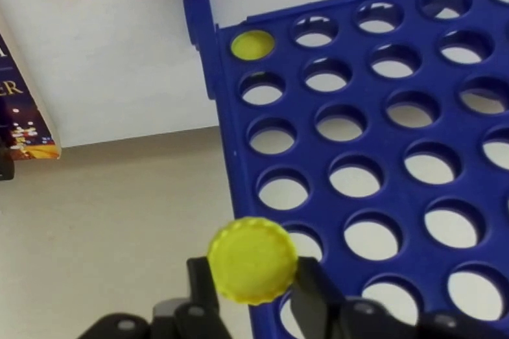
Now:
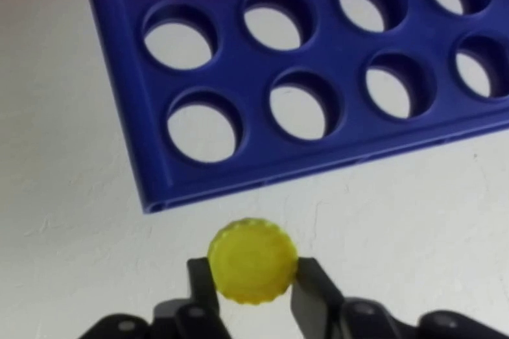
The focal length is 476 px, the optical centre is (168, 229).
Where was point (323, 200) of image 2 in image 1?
hidden
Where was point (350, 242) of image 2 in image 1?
out of view
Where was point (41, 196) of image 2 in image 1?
hidden
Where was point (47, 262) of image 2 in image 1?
out of view
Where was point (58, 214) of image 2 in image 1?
out of view
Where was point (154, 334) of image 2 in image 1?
on the gripper
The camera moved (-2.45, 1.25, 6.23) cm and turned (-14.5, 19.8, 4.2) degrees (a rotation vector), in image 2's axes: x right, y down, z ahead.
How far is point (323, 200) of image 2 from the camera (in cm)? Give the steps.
In image 1: hidden, so can't triangulate
Depth: about 40.8 cm
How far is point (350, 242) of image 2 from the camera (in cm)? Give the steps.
In image 1: out of view, so can't triangulate
Depth: about 40.7 cm
